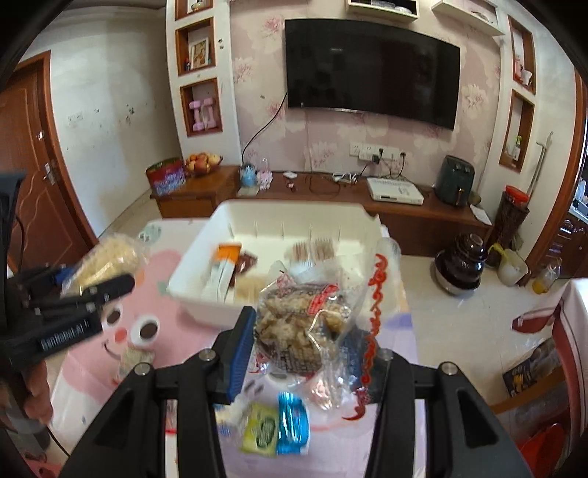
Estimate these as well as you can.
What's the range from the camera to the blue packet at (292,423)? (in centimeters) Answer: The blue packet at (292,423) sits about 19.8 centimeters away.
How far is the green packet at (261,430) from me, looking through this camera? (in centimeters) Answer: About 20.5 centimeters.
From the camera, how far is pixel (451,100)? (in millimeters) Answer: The depth is 906 millimeters.
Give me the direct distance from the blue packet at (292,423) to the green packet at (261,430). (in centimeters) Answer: Looks like 4.4 centimeters.
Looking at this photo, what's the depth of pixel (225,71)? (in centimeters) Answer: Somewhere near 98.4 centimeters.
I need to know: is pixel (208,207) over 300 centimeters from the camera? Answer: no
